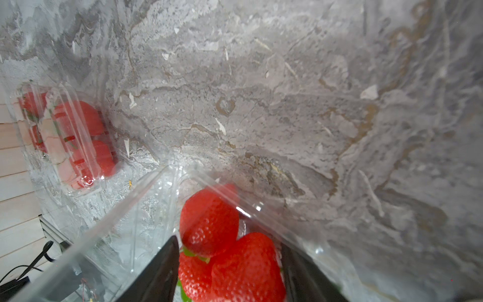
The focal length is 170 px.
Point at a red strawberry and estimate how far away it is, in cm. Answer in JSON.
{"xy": [245, 271], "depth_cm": 8.5}
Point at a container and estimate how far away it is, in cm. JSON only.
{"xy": [126, 238], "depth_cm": 23.4}
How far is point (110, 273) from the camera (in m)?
0.298
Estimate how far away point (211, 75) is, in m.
0.115
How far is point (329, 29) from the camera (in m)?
0.078
